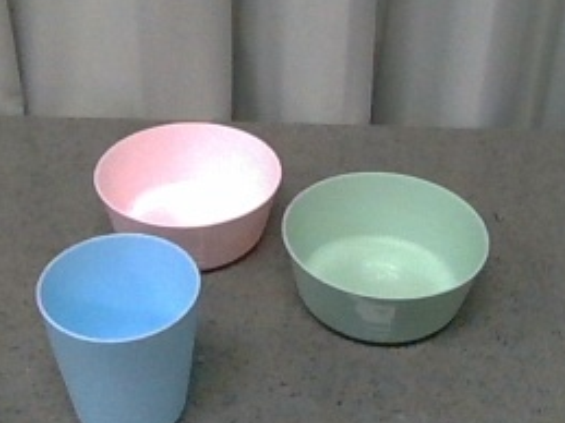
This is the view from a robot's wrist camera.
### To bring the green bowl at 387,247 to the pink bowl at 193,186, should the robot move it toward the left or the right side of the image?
left

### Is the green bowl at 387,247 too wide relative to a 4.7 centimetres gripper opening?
yes

